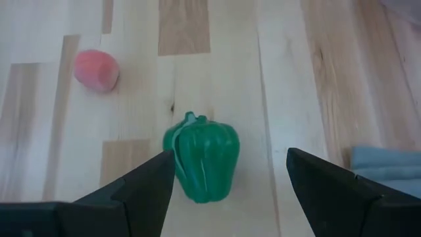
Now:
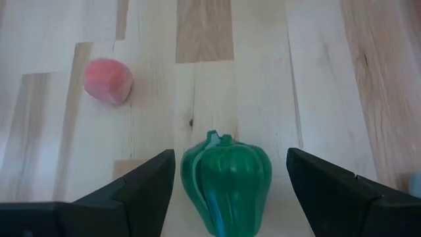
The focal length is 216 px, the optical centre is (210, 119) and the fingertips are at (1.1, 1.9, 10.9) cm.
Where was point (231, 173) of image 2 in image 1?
[205, 145]
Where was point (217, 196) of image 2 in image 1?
[193, 165]
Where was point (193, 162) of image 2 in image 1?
[172, 137]
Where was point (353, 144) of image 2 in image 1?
[309, 125]
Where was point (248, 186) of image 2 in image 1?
[219, 156]
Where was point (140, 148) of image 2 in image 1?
[127, 130]
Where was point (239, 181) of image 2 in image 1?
[211, 152]
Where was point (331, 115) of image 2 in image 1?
[292, 101]
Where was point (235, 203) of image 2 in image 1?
[208, 171]
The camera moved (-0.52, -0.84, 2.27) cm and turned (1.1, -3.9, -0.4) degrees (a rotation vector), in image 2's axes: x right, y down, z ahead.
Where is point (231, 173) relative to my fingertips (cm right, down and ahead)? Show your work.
Match in image 1: (205, 145)
Lens distortion: small
Corrected for the turn = (205, 145) rotated by (-1.1, 3.9, 0.4) degrees = (220, 149)
Disparity in y = 149 − 173 = -24 px
Pixels from centre = 149 − 119 = 30 px
Depth = (focal length × move down − pixels from centre × move ahead) ÷ disparity = (216 × (-0.84) − 30 × 2.27) ÷ (-24) = (-181.44 − 68.1) ÷ (-24) = -249.54 ÷ (-24) = 10.4 cm
Right of the camera = (x − centre x) × depth ÷ focal length = (231 − 210) × 10.4 ÷ 216 = 1.0 cm
Down from the camera = (y − centre y) × depth ÷ focal length = (173 − 119) × 10.4 ÷ 216 = 2.6 cm
Offset = (right, down, depth) − fingertips = (1.0, 2.6, 10.4) − (1.1, 1.9, 10.9) = (-0.1, 0.7, -0.5) cm
Between the fingers? yes
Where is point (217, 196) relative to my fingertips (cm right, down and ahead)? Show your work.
Match in image 1: (193, 165)
Lens distortion: small
Corrected for the turn = (193, 165) rotated by (-1.1, 3.9, 0.4) degrees = (207, 169)
Disparity in y = 169 − 196 = -27 px
Pixels from centre = 169 − 119 = 50 px
Depth = (focal length × move down − pixels from centre × move ahead) ÷ disparity = (216 × (-0.84) − 50 × 2.27) ÷ (-27) = (-181.44 − 113.5) ÷ (-27) = -294.94 ÷ (-27) = 10.9 cm
Right of the camera = (x − centre x) × depth ÷ focal length = (217 − 210) × 10.9 ÷ 216 = 0.4 cm
Down from the camera = (y − centre y) × depth ÷ focal length = (196 − 119) × 10.9 ÷ 216 = 3.9 cm
Offset = (right, down, depth) − fingertips = (0.4, 3.9, 10.9) − (1.1, 1.9, 10.9) = (-0.7, 2.0, 0.0) cm
Between the fingers? no
